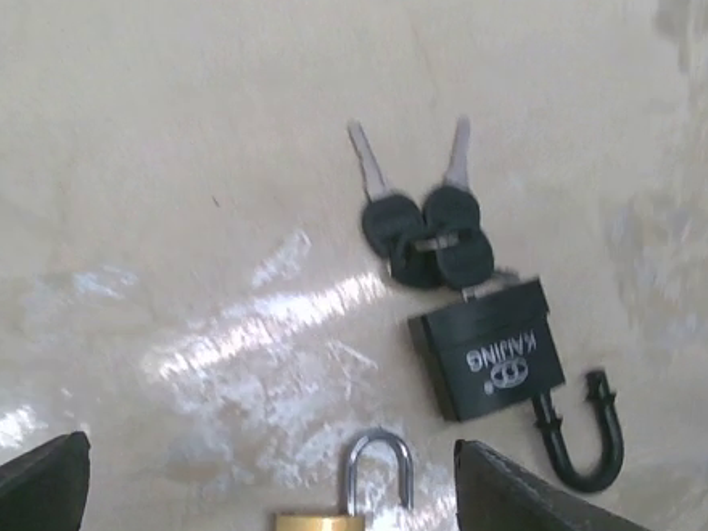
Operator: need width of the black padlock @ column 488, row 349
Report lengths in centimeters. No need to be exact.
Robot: 5
